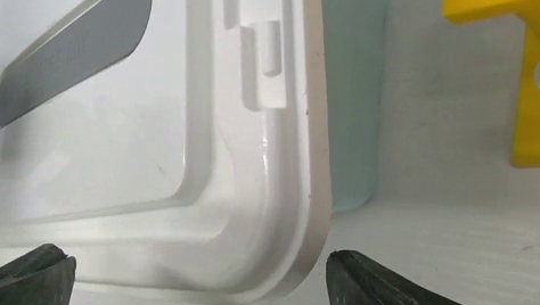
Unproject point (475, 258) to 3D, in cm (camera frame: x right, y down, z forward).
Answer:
(9.7, 5.1, 24.3)

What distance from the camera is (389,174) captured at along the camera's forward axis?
0.927ft

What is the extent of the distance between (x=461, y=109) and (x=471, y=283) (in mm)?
86

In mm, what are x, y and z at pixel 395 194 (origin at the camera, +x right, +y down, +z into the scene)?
(67, 23, 277)

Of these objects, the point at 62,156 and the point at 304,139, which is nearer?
the point at 304,139

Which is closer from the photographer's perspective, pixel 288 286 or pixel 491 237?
pixel 288 286

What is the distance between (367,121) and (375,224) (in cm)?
5.8

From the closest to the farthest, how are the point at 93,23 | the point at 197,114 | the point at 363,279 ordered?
the point at 363,279 < the point at 197,114 < the point at 93,23

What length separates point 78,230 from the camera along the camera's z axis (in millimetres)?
204

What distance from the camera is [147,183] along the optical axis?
0.172m

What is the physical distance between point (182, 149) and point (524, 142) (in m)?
0.154

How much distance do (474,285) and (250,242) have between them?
0.501 ft

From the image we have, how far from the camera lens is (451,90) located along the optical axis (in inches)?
10.56

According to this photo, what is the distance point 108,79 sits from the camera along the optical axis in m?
0.205

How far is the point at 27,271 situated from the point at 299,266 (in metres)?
0.070

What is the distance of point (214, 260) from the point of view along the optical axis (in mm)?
141

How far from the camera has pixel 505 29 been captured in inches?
10.07

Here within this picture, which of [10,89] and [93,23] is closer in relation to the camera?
[93,23]

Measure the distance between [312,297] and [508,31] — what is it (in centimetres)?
17.6

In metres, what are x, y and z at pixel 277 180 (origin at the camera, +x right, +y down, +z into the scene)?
(0.002, 0.008, 0.131)

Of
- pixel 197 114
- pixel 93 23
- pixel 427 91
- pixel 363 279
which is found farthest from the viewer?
pixel 427 91

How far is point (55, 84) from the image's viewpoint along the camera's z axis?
0.804 ft

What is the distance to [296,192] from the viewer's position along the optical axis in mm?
132
